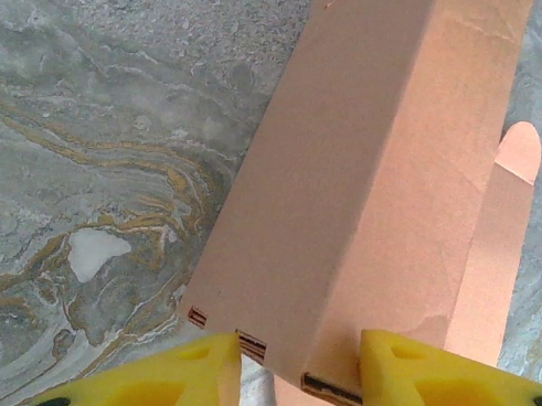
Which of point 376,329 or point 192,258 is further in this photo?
point 192,258

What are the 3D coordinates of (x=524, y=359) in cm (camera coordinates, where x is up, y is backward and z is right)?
(-9.6, -25.9, 15.6)

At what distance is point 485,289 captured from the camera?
245 millimetres

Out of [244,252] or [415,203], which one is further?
[244,252]

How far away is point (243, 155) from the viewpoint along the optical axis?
194 mm

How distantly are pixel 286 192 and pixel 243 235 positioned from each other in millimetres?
25

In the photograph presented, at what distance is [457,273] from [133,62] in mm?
146

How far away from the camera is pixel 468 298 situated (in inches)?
9.43

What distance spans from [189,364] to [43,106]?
0.129 metres

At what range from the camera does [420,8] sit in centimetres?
11.5

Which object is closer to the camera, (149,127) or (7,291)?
(7,291)

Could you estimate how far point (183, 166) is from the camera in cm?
18.3

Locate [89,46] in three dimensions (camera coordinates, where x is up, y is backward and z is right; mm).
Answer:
(61, -171, -71)

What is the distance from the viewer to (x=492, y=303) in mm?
247

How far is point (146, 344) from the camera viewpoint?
0.170m

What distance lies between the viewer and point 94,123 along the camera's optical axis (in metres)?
0.170

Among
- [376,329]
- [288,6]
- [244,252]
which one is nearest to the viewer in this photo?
[376,329]

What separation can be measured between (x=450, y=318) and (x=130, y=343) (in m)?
0.119

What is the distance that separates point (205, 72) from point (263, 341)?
0.416ft

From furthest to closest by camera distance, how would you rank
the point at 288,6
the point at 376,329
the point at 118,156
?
the point at 288,6, the point at 118,156, the point at 376,329

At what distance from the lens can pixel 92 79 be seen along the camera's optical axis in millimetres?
171

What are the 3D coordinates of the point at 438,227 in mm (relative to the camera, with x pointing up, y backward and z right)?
(-6, -105, 41)
